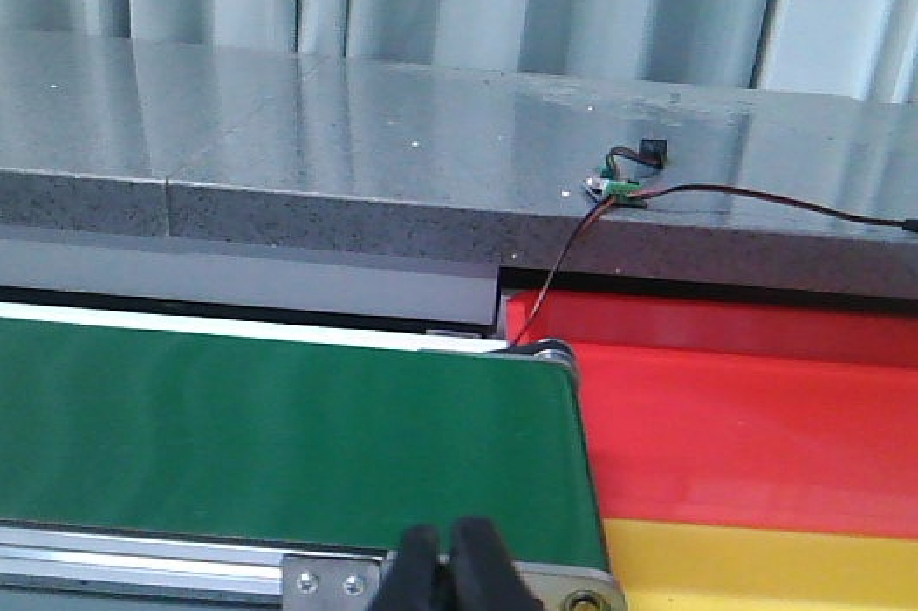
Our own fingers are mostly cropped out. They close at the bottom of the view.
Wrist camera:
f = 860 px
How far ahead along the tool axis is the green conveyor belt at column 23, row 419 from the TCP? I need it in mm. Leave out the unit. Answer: 213
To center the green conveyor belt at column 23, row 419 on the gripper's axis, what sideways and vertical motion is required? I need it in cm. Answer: left: 17.0, down: 7.4
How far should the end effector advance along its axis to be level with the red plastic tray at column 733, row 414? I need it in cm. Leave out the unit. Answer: 38.3
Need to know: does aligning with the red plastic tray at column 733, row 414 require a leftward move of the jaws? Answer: No.
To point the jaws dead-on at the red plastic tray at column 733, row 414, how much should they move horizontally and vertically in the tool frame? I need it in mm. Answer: right: 174, down: 147
